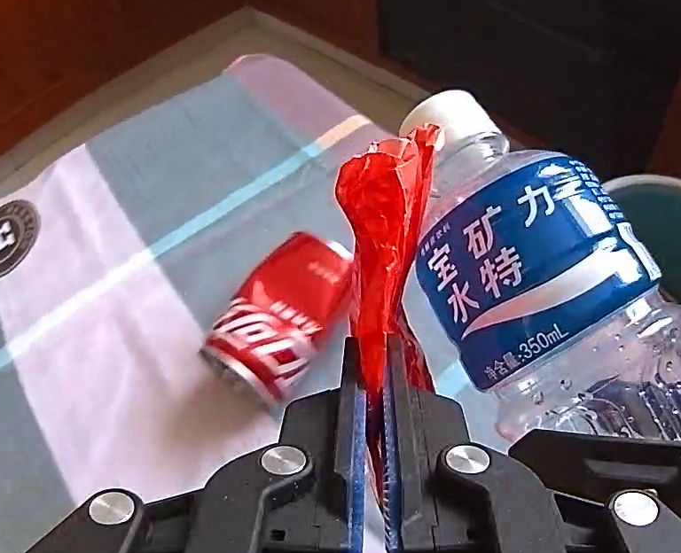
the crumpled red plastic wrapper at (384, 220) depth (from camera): 11 cm
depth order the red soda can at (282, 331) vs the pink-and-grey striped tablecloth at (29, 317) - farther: The pink-and-grey striped tablecloth
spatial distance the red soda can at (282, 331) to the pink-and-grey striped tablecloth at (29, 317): 22 cm
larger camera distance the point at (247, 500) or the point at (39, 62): The point at (39, 62)
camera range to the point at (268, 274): 31 cm
